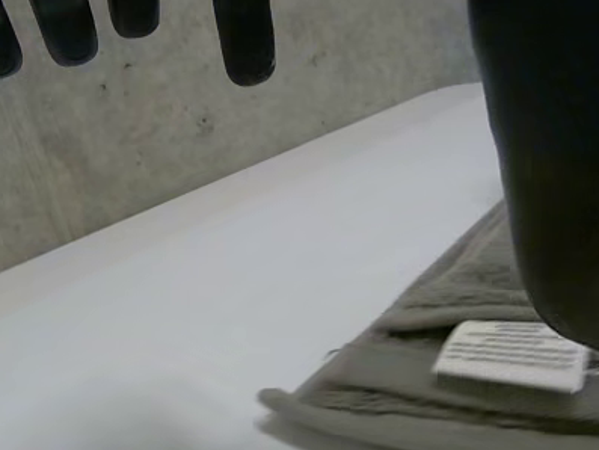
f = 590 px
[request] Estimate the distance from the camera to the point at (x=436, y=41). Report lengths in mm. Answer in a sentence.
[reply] From the viewpoint of this photo, the point at (x=436, y=41) is 1002mm away.
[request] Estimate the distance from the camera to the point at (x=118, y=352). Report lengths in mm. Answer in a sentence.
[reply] From the viewpoint of this photo, the point at (x=118, y=352) is 344mm away.
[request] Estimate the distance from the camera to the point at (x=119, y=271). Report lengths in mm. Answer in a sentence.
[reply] From the viewpoint of this photo, the point at (x=119, y=271) is 499mm away.
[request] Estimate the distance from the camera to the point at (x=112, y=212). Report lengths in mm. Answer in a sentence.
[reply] From the viewpoint of this photo, the point at (x=112, y=212) is 683mm away.
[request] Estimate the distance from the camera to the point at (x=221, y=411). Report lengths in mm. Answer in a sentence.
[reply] From the viewpoint of this photo, the point at (x=221, y=411) is 262mm away.
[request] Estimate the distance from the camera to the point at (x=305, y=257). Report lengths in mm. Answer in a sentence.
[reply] From the viewpoint of this photo, the point at (x=305, y=257) is 415mm away.
